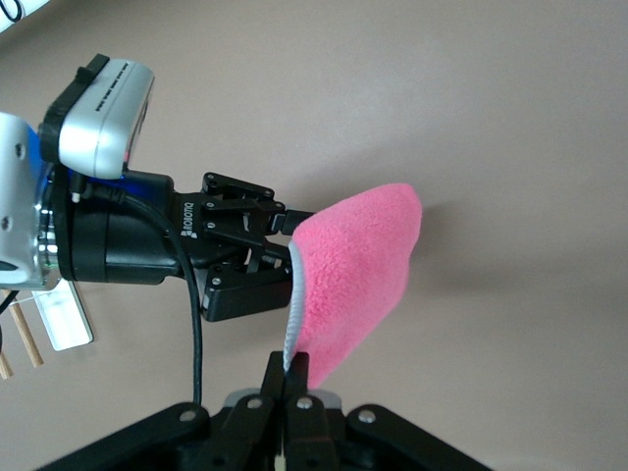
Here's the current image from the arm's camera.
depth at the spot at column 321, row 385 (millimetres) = 619
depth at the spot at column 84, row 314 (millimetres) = 759
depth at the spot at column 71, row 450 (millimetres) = 844
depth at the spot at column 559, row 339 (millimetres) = 499
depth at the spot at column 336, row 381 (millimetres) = 608
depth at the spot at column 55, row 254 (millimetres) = 269
